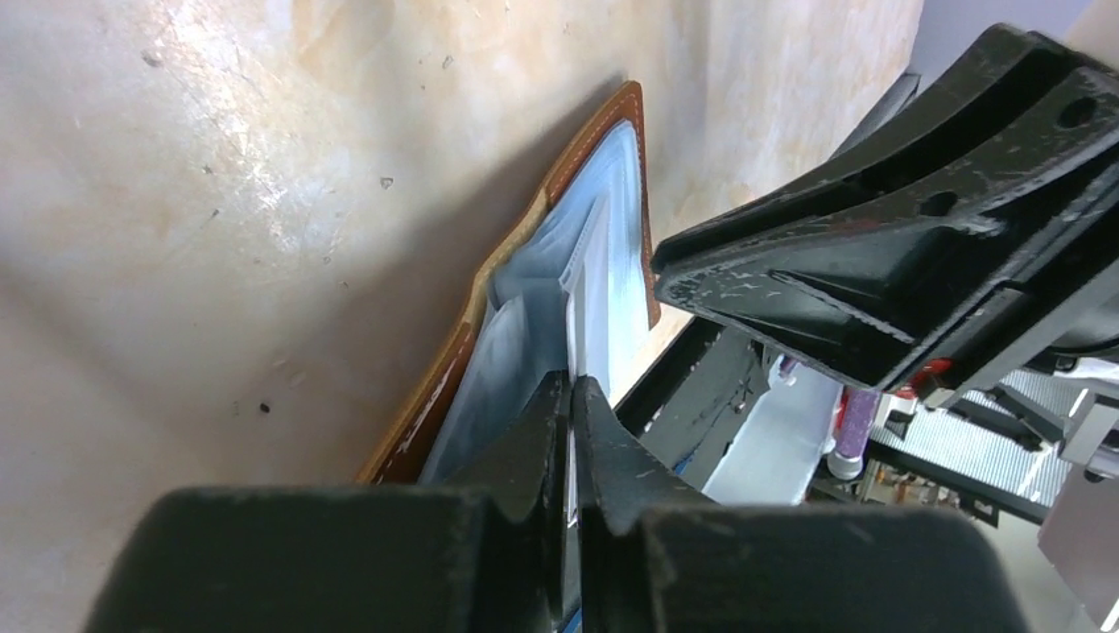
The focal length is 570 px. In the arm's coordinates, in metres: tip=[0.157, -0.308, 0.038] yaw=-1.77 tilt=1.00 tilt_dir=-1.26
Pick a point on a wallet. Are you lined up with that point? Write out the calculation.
Wallet: at (393, 467)
Where the gripper would land if lowered straight down: (498, 361)
Error right in the picture ≈ -0.043 m
Error up in the picture ≈ -0.007 m
Picture right, in the arm's axes = (cos(yaw), sin(yaw)) = (cos(-1.77), sin(-1.77)) = (-0.198, -0.980)
Picture up, in the arm's axes = (-sin(yaw), cos(yaw)) = (0.980, -0.198)
Move = error right * picture right + error up * picture up = -0.043 * (-0.198, -0.980) + (-0.007) * (0.980, -0.198) = (0.002, 0.044) m
Goal = tip + move = (0.157, -0.308) + (0.002, 0.044) = (0.159, -0.264) m
Length of the move = sqrt(0.002^2 + 0.044^2) = 0.044 m
Lined up (within 0.02 m)? 0.044 >= 0.02, so no
